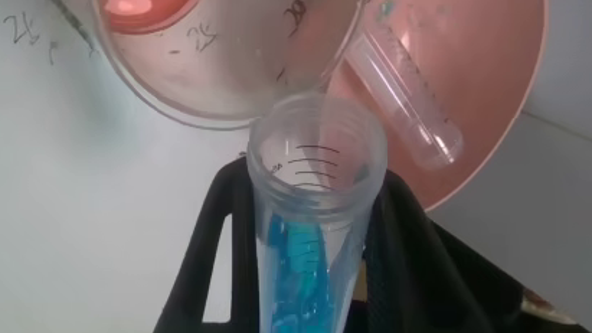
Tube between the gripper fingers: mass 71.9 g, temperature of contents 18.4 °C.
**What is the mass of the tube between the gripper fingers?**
The tube's mass is 71.9 g.

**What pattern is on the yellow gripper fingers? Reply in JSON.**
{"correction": "The gripper fingers are black, not yellow, and no pattern is visible on them."}

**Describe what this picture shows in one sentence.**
A clear plastic tube with dark graduation lines and something blue inside sits between black gripper fingers, above a white surface with handwritten marks, a clear round container and a pink round dish holding another clear tube.

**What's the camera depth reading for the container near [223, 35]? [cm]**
23.8 cm

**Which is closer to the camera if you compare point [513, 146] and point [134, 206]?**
point [134, 206]

